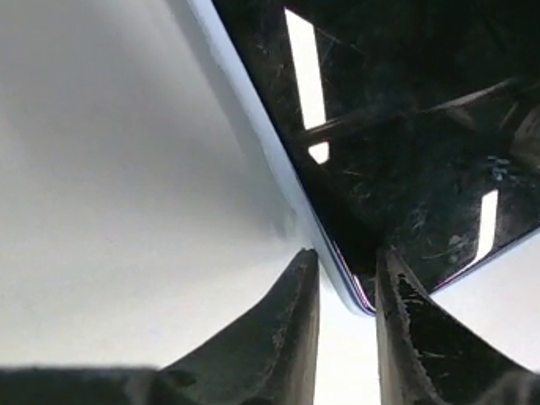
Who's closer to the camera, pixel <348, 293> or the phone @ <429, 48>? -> the phone @ <429, 48>
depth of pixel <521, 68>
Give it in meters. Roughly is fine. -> about 0.14 m
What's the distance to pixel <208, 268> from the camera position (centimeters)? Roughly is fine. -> about 15 cm
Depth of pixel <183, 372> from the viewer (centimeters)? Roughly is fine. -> about 8 cm
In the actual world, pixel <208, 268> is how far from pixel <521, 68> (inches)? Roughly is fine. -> about 4 in
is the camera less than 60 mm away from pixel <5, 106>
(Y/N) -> N
